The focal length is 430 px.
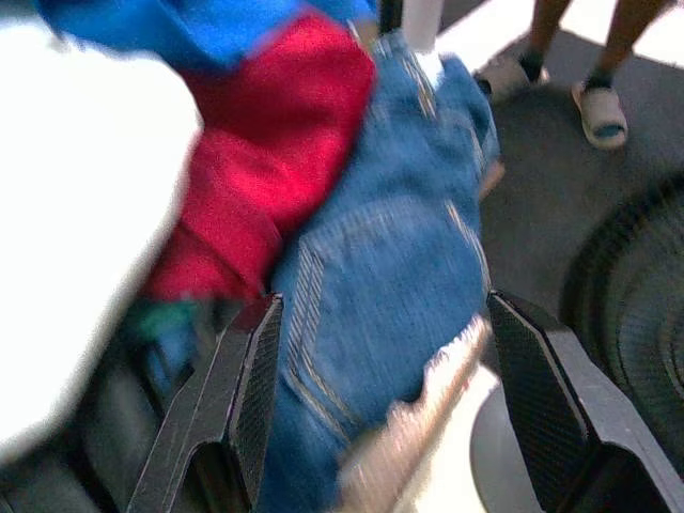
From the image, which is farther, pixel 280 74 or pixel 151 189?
pixel 280 74

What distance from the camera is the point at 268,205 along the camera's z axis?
6.13 inches

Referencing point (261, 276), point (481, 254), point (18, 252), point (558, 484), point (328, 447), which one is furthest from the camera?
point (481, 254)

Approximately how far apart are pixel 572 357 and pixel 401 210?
0.118 metres

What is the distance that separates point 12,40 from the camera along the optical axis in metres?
0.132

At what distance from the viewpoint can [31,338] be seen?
11.7cm

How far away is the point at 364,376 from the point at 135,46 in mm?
130

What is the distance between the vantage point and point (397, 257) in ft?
0.568

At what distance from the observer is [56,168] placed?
0.121 meters

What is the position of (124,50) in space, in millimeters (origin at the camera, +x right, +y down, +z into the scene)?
(-69, -63, 134)

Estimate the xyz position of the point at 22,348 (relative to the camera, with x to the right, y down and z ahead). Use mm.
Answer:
(-88, 27, 116)

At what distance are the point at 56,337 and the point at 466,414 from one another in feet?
2.235

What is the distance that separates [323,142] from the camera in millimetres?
172

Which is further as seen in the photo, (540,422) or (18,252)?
(18,252)

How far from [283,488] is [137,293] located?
78 mm

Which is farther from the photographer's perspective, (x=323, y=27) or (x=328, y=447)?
(x=323, y=27)

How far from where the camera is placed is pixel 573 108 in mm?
1120

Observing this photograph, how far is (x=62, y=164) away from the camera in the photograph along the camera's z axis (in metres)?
0.121

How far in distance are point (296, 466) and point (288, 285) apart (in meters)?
0.061

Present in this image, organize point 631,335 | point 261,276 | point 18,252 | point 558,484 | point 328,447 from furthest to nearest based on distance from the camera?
point 631,335
point 261,276
point 328,447
point 18,252
point 558,484

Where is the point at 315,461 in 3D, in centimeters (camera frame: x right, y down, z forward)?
(-0.8, 6.7, 13.5)

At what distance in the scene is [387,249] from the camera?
0.174 meters

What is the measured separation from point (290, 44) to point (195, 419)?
143 millimetres
